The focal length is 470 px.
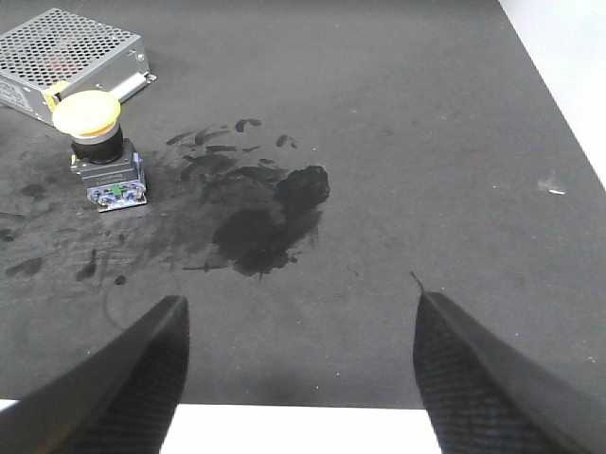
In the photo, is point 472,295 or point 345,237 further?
point 345,237

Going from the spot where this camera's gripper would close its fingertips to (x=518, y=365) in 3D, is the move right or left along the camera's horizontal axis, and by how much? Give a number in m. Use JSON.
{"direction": "right", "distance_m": 0.038}

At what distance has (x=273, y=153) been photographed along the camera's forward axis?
1.211ft

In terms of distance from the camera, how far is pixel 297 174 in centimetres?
35.4

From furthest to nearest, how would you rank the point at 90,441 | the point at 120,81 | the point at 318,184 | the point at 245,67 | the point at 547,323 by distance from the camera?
the point at 245,67 > the point at 120,81 > the point at 318,184 > the point at 547,323 > the point at 90,441

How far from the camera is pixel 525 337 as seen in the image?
0.267 meters

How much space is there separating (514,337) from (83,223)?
282 millimetres

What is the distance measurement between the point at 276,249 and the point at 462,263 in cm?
11.9

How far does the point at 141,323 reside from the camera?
0.323ft

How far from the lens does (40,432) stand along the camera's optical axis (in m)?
0.063

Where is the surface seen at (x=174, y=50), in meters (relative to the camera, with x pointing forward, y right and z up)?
(0.470, -0.128, 0.162)

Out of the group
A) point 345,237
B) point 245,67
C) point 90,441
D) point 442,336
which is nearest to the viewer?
point 90,441

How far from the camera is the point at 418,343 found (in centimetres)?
11.7

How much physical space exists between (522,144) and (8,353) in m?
0.379

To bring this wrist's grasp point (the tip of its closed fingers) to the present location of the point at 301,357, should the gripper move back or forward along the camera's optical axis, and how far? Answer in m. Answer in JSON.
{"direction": "forward", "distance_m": 0.139}

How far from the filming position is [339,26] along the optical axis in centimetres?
50.3

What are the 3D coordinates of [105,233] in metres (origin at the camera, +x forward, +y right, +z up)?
(0.316, -0.132, -0.014)

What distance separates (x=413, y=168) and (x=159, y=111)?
0.220 m

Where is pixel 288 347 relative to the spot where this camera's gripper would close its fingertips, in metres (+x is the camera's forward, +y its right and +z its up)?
(0.143, -0.008, -0.046)

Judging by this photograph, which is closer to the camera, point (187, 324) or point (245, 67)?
point (187, 324)

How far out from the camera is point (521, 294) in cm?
28.5

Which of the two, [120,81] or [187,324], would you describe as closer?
[187,324]

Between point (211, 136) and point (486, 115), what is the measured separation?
23.1cm

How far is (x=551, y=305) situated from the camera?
280 mm

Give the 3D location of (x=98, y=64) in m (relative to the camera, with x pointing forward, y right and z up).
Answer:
(0.381, -0.165, 0.119)

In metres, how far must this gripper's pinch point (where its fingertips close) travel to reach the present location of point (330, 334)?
0.154

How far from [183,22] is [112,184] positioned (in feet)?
0.885
